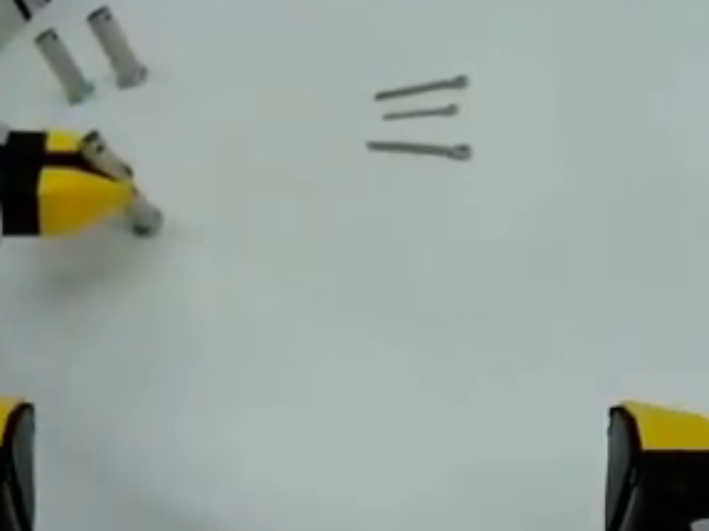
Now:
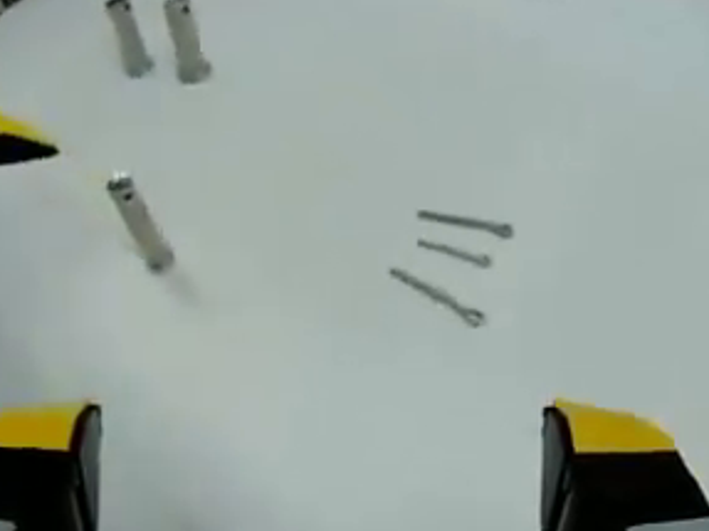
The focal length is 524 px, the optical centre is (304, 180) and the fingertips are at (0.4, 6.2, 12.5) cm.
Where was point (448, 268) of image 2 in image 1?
[419, 126]
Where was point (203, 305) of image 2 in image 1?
[197, 251]
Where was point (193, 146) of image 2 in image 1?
[151, 129]
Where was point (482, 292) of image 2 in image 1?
[459, 132]
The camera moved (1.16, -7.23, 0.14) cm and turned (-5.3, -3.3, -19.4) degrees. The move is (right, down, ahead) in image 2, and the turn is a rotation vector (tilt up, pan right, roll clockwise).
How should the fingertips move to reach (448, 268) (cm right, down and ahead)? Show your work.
In image 1: (419, 126)
Lens distortion: small
Corrected for the turn = (419, 126) rotated by (5.3, 3.3, 19.4) degrees = (472, 124)
Shift in y = 124 - 268 = -144 px
Pixels from centre = 124 - 180 = -56 px
Depth = (focal length × move down - pixels from centre × move ahead) / shift = (524 × (-7.23) - (-56) × 0.14) / (-144) = (-3788.52 - (-7.84)) / (-144) = -3780.68 / (-144) = 26.3 cm
Right of the camera ≈ 7.5 cm
Down from the camera ≈ 4.5 cm
Offset = (right, down, depth) - fingertips = (7.5, 4.5, 26.3) - (0.4, 6.2, 12.5) = (7.1, -1.7, 13.8) cm
Would the fingertips close on that exact spot? no
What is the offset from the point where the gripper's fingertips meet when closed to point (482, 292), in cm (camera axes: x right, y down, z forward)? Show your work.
In image 1: (459, 132)
Lens distortion: small
Corrected for the turn = (459, 132) rotated by (5.3, 3.3, 19.4) degrees = (509, 143)
Shift in y = 143 - 292 = -149 px
Pixels from centre = 143 - 180 = -37 px
Depth = (focal length × move down - pixels from centre × move ahead) / shift = (524 × (-7.23) - (-37) × 0.14) / (-149) = (-3788.52 - (-5.18)) / (-149) = -3783.34 / (-149) = 25.4 cm
Right of the camera ≈ 9.2 cm
Down from the camera ≈ 5.7 cm
Offset = (right, down, depth) - fingertips = (9.2, 5.7, 25.4) - (0.4, 6.2, 12.5) = (8.8, -0.5, 12.9) cm
Would the fingertips close on that exact spot? no
